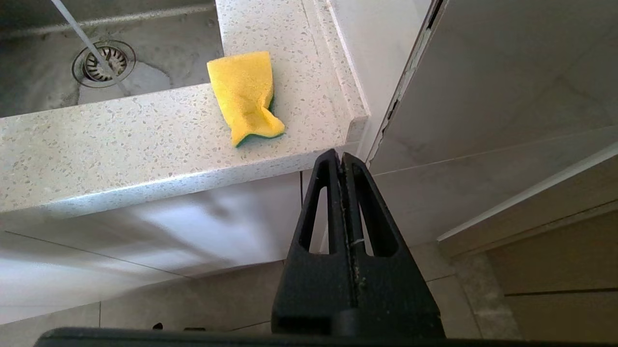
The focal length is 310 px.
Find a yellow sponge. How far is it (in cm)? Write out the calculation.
Position in the image: (241, 73)
Opposite edges: (219, 104), (273, 91)
Size in pixels = √((273 - 219)² + (104 - 91)²) = 56 px
Real size ≈ 4.9 cm
Distance = focal length × real size / size in pixels = 310 × 4.9 / 56 = 27.1 cm
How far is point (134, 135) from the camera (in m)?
0.272
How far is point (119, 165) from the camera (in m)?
0.260
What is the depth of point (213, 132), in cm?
27.3
